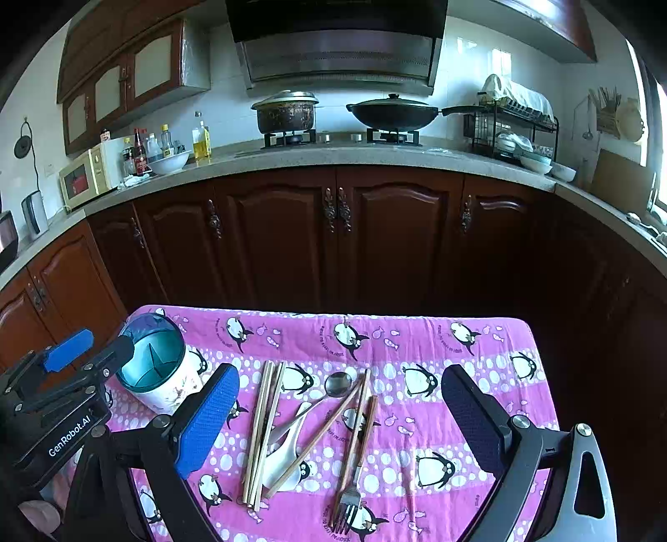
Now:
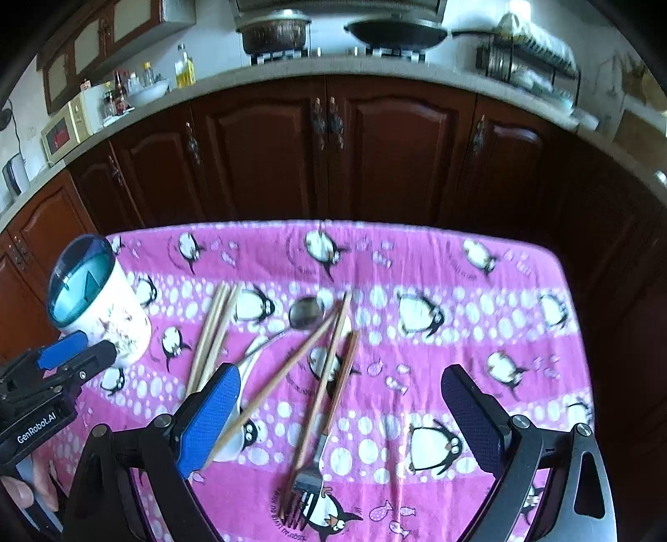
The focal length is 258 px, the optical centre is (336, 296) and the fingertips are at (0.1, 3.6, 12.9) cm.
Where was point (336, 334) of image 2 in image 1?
[362, 399]
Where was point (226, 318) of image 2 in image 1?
[277, 389]
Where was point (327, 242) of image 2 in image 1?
[351, 332]
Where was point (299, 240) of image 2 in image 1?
[329, 330]
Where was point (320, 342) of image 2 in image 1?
[350, 405]
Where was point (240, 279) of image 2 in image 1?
[284, 359]
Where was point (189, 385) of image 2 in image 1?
[252, 439]
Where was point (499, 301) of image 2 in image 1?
[479, 366]
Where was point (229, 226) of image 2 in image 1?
[271, 315]
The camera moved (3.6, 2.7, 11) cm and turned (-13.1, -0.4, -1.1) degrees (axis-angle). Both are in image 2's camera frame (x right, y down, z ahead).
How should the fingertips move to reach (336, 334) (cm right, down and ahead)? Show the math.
Same point in image 1: (362, 399)
Lens distortion: small
Corrected for the turn = (362, 399) rotated by (13.1, 0.4, 1.1) degrees = (361, 336)
Shift in x = 361 - 336 = 25 px
Pixels from centre = 361 - 336 = 25 px
Depth = (focal length * move right - pixels from centre * move ahead) / shift = (258 * 3.6 - 25 * 11) / 25 = (928.8 - 275) / 25 = 653.8 / 25 = 26.2 cm
Right of the camera = (x - centre x) * depth / focal length = (336 - 336) * 26.2 / 258 = 0.0 cm
Down from the camera = (y - centre y) * depth / focal length = (334 - 296) * 26.2 / 258 = 3.9 cm
Offset = (right, down, depth) - fingertips = (0.0, 3.9, 26.2) - (0.1, 3.6, 12.9) = (-0.1, 0.3, 13.3) cm
Between the fingers? no
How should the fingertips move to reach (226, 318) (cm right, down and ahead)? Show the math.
Same point in image 1: (277, 389)
Lens distortion: small
Corrected for the turn = (277, 389) rotated by (13.1, 0.4, 1.1) degrees = (281, 325)
Shift in x = 281 - 226 = 55 px
Pixels from centre = 281 - 336 = -55 px
Depth = (focal length * move right - pixels from centre * move ahead) / shift = (258 * 3.6 - (-55) * 11) / 55 = (928.8 - (-605)) / 55 = 1533.8 / 55 = 27.9 cm
Right of the camera ~ -12.6 cm
Down from the camera ~ 2.6 cm
Offset = (right, down, depth) - fingertips = (-12.6, 2.6, 27.9) - (0.1, 3.6, 12.9) = (-12.7, -1.0, 15.0) cm
Between the fingers? no
